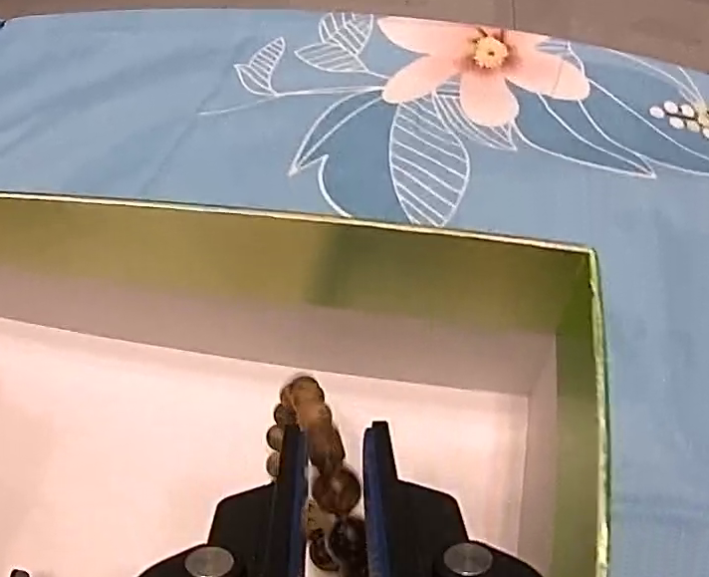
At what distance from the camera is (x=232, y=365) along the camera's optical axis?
0.644 ft

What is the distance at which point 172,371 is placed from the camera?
0.196 metres

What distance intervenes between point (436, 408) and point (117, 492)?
0.103 meters

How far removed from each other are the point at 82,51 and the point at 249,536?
1.087 feet

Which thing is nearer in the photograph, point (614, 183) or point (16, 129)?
point (614, 183)

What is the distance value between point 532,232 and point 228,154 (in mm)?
134

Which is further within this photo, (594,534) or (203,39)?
(203,39)

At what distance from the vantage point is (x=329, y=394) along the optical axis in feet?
0.620

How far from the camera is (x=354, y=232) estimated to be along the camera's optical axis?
0.453 feet

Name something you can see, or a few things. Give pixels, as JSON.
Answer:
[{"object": "brown bead bracelet", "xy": [320, 436]}]

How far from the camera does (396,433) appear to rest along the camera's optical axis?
0.181 metres

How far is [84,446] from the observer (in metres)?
0.182

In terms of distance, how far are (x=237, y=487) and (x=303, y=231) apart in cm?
8.2

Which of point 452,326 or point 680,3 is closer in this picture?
point 452,326

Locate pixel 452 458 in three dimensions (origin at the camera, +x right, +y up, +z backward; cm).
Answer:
(2.9, -5.0, -17.6)

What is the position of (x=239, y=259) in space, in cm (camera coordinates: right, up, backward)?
(-2.9, 0.7, -15.3)

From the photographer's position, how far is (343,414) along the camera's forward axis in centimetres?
18.5

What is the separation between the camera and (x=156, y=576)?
74mm
